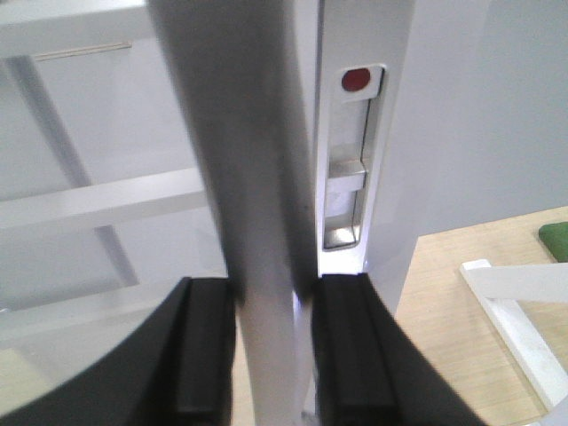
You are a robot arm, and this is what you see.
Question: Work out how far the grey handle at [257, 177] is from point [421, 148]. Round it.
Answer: 8in

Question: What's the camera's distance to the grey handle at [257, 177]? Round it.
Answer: 3in

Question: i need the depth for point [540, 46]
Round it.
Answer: 82in

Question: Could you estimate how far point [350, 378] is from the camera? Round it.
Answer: 3in

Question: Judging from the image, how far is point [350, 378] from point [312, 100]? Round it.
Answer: 7in

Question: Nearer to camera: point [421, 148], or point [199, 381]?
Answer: point [199, 381]

